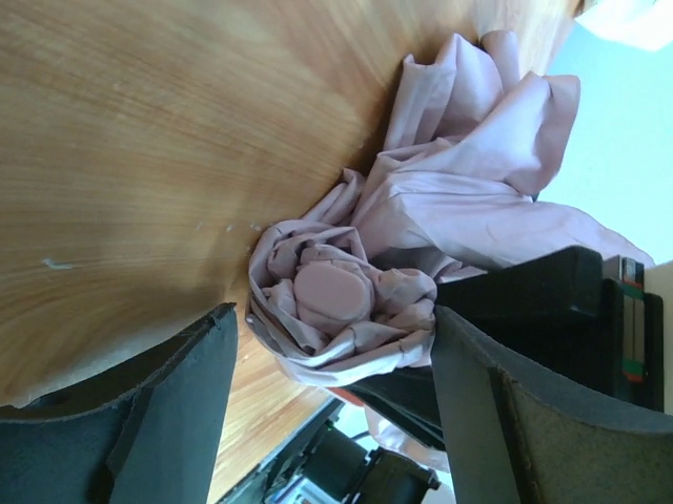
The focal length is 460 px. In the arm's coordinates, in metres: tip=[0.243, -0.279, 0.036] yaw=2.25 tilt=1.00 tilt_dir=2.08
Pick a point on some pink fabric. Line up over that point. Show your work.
Pink fabric: pixel (412, 228)
Going straight down, the gripper lands at: (331, 309)
Gap right in the picture: about 0.043 m
Gap up in the picture: about 0.001 m
Picture right, in the arm's axes = (cos(yaw), sin(yaw)) = (cos(2.25), sin(2.25)) = (-0.628, 0.778)
Picture up, in the arm's axes = (-sin(yaw), cos(yaw)) = (-0.778, -0.628)
Move = gap right * picture right + gap up * picture up = 0.043 * (-0.628, 0.778) + 0.001 * (-0.778, -0.628) = (-0.028, 0.033) m
Goal = tip + move = (0.243, -0.279) + (-0.028, 0.033) = (0.215, -0.246) m
Distance to move = sqrt((-0.028)^2 + 0.033^2) = 0.043 m
Lined up before moving (within 0.02 m)? 0.043 >= 0.02, so no
